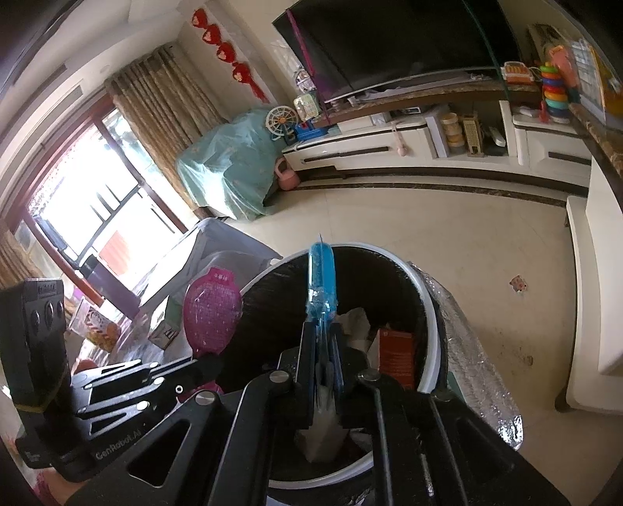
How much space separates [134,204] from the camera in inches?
89.68

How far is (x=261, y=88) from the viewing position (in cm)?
135.0

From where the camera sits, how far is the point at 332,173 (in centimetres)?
136.9

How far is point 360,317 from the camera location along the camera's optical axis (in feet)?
0.72

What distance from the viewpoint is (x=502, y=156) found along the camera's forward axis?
0.66m

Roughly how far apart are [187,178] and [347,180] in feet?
4.27

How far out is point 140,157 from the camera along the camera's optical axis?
1586 mm

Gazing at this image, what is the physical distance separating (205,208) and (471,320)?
2107mm

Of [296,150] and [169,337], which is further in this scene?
[296,150]

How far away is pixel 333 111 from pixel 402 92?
1.384ft

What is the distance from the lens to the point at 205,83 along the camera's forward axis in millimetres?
1567

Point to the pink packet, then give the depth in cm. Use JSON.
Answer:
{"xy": [212, 315], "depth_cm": 13.2}

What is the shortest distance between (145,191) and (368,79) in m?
1.96

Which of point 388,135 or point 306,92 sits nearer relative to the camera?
point 388,135

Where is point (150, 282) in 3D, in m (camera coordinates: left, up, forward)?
(0.343, -0.032, 0.410)

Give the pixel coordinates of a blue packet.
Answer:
(321, 280)

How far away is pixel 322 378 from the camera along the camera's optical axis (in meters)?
0.09

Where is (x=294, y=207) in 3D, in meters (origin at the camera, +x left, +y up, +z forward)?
(0.129, 0.356, 1.401)

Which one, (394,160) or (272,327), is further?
(394,160)
